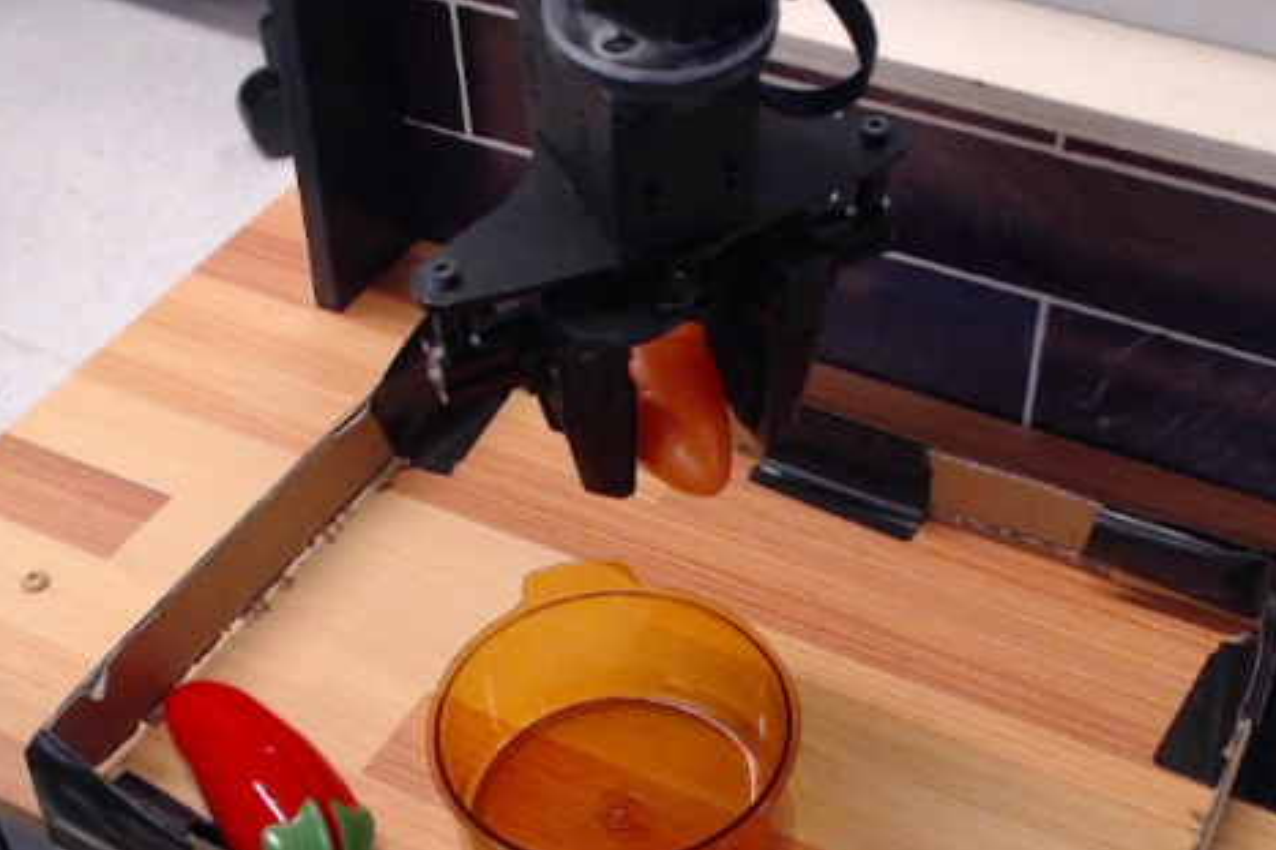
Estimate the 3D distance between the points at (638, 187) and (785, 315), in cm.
5.3
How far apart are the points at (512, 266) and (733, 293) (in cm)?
5.2
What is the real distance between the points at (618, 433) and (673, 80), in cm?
8.8
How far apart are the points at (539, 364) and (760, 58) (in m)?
0.078
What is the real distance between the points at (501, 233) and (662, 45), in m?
0.056
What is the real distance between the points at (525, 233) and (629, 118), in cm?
3.9
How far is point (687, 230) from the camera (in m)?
0.312
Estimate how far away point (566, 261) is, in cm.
31.1
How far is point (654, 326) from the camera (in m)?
0.337
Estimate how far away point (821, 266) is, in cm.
33.4
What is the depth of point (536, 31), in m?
0.306
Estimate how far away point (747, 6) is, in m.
0.280
